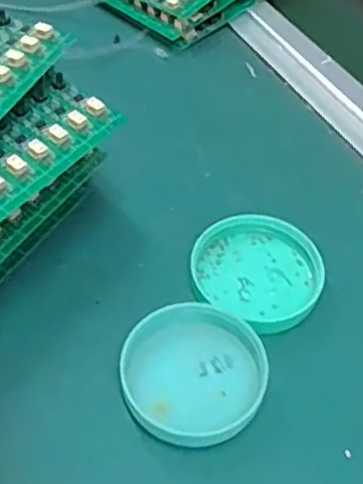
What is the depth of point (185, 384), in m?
0.305
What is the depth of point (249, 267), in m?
0.354
